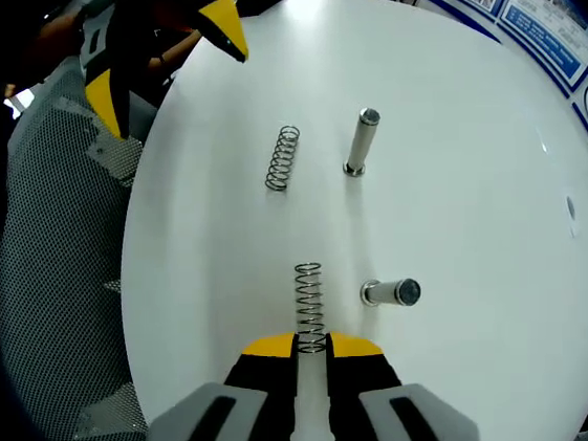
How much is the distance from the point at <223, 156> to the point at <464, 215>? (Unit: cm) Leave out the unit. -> 20.5
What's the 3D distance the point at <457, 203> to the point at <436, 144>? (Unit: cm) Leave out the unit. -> 6.1
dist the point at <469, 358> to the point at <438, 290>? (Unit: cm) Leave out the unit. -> 6.9
